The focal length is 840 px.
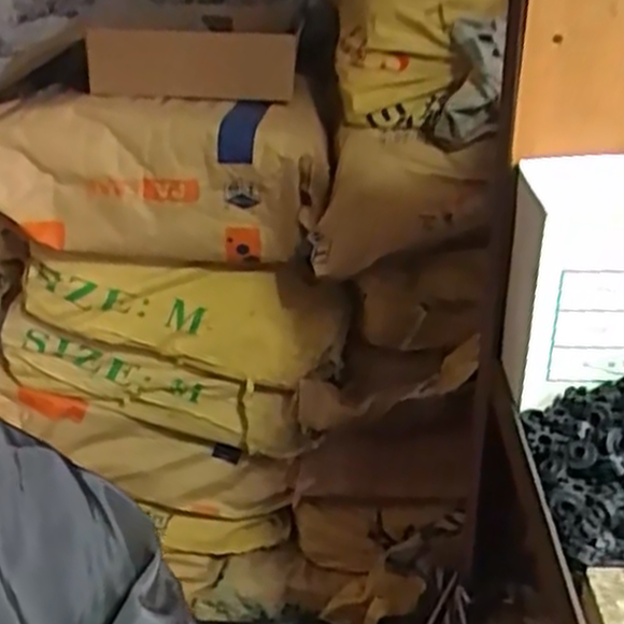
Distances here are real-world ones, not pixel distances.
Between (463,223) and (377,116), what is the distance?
18.0cm

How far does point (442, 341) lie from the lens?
1167 mm

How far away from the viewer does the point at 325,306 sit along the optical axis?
1170 mm

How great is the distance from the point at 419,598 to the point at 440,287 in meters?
0.49

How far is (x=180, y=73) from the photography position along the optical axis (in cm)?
111.4

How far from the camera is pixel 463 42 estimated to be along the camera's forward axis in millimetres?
979

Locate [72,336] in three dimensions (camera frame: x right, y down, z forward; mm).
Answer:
(-347, 35, 1193)

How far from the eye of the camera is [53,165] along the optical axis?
104.2 cm

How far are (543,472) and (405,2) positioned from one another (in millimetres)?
716

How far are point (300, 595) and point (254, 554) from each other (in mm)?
103

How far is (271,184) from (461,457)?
1.574 ft

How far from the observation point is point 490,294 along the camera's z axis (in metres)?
1.07

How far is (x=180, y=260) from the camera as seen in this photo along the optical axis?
3.724 feet

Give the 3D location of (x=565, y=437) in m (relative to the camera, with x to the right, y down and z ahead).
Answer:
(0.154, 0.077, 0.529)

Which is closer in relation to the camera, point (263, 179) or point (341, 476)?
point (263, 179)

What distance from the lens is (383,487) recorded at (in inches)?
50.82

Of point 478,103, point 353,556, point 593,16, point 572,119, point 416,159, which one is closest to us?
point 593,16

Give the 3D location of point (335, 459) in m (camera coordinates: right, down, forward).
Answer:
(0.034, 0.222, 1.266)

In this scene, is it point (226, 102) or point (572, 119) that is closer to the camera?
point (572, 119)

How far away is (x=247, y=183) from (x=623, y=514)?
0.67m

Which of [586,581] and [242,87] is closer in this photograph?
[586,581]

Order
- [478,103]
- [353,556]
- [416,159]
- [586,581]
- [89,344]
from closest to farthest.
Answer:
[586,581] → [478,103] → [416,159] → [89,344] → [353,556]

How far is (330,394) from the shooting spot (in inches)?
44.09
